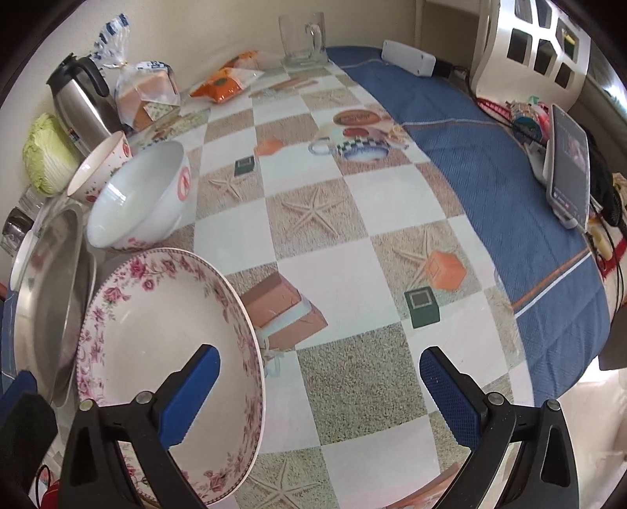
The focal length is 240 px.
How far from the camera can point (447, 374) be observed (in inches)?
3.03

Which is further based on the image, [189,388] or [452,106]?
[452,106]

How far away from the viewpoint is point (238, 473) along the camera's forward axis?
0.089 meters

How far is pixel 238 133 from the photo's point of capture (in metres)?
0.235

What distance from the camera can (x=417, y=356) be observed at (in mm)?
131

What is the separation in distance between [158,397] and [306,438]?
0.301 feet

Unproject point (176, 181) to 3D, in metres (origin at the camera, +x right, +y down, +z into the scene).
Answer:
(-0.099, -0.066, 0.138)

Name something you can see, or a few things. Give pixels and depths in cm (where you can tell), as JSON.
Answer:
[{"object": "floral plate", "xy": [165, 352], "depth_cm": 14.4}, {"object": "stand", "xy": [538, 163]}, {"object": "clear glass mug", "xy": [302, 39]}]

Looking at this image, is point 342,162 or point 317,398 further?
point 342,162

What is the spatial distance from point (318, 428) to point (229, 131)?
30.8 cm

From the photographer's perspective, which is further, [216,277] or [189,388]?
[216,277]

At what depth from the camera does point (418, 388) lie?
12.3cm

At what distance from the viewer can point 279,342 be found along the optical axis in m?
0.143

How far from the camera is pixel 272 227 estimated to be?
175 millimetres

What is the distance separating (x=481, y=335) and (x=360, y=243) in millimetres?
106

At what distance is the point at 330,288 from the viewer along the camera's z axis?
0.153 m

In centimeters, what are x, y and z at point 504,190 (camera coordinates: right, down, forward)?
(18.3, -8.5, 17.3)

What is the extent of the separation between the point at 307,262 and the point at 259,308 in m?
0.045
